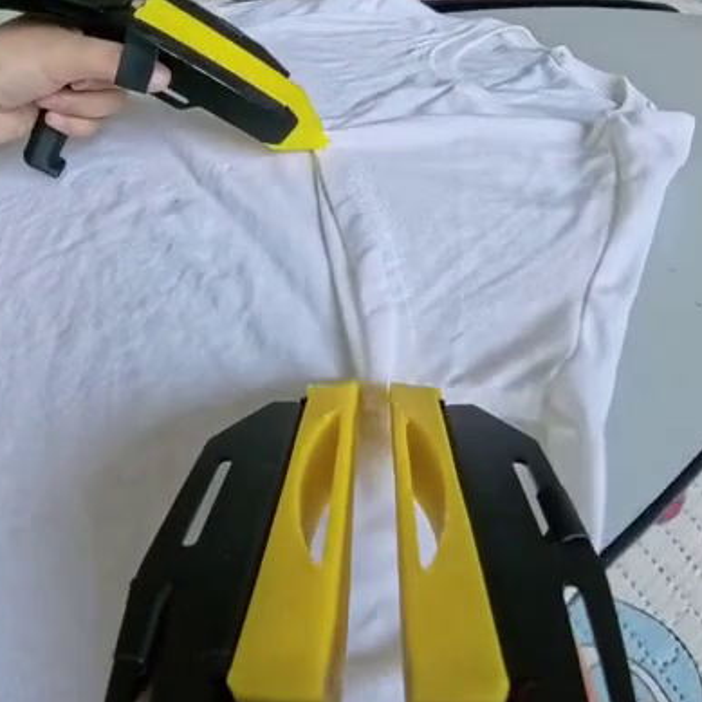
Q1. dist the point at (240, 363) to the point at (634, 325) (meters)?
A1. approx. 0.235 meters

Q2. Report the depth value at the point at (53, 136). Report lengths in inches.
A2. approx. 13.1 inches

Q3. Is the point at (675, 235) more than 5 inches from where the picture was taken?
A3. yes

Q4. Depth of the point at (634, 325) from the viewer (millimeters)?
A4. approx. 287 millimeters

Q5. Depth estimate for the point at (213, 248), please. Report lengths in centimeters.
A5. approx. 31.1 centimeters

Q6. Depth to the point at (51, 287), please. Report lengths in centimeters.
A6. approx. 29.4 centimeters

